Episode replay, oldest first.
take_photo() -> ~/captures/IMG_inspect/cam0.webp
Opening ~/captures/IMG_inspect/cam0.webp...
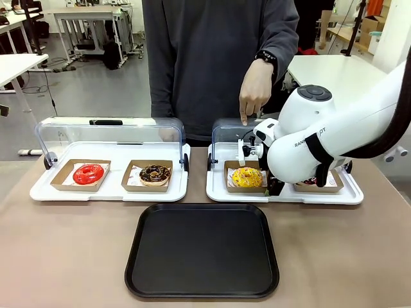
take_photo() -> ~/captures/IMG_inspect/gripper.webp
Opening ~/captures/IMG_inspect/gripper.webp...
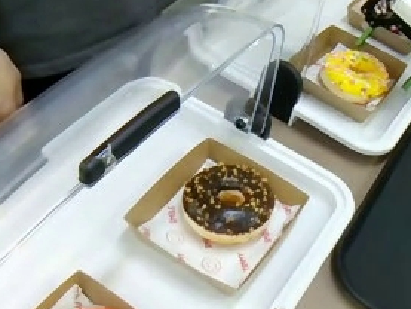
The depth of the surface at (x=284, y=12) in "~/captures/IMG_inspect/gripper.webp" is 59.2 cm.
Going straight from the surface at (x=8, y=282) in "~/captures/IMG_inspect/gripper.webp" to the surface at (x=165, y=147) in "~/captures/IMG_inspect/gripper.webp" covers 22.7 cm.
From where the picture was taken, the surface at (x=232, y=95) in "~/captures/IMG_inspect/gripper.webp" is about 65.8 cm away.
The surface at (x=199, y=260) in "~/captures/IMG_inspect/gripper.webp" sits 50.5 cm from the camera.
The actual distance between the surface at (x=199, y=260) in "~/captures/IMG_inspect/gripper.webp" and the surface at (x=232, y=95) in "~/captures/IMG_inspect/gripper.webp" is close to 23.3 cm.
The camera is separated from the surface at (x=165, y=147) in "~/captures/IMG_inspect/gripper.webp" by 60.1 cm.
